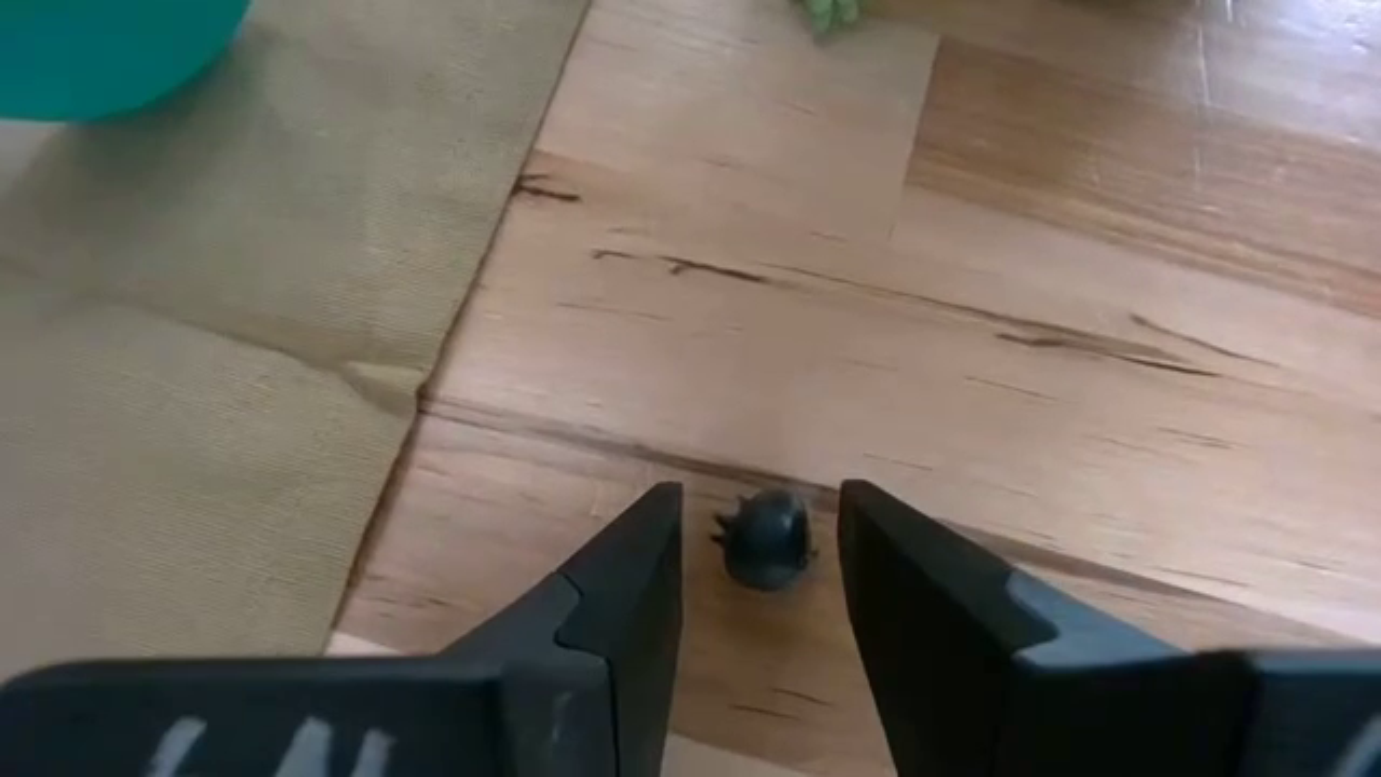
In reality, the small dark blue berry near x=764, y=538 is 14 mm wide.
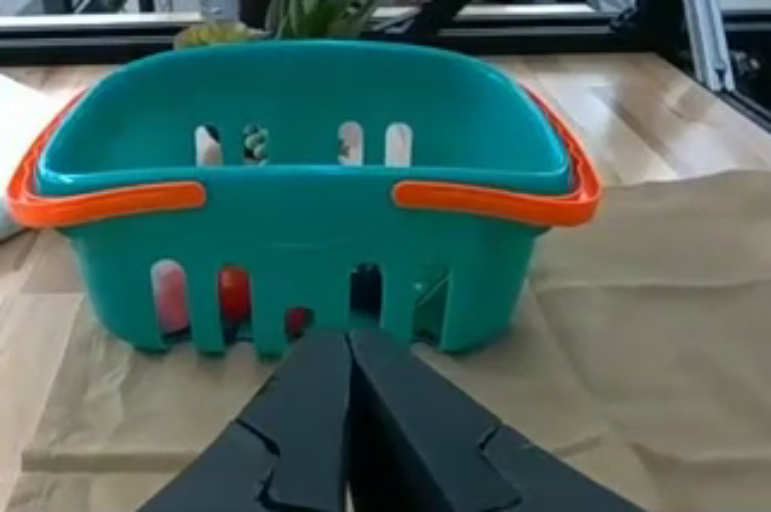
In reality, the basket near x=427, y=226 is 223 mm wide.
